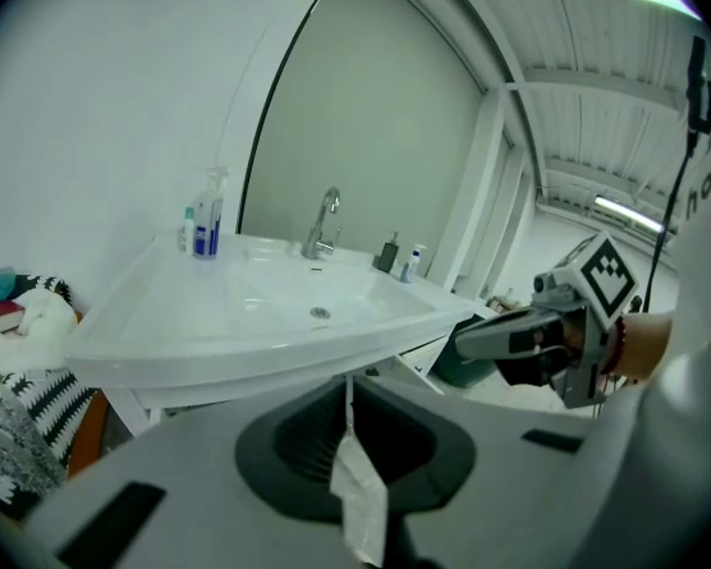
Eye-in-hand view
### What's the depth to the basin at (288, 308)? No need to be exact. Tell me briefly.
The basin at (288, 308) has a depth from the camera of 0.6 m.

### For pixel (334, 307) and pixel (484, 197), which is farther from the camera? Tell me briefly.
Of the two, pixel (334, 307) and pixel (484, 197), the farther is pixel (484, 197).

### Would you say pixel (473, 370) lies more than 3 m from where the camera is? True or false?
false

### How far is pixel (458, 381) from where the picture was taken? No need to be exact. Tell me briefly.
Pixel (458, 381) is at a depth of 1.3 m.

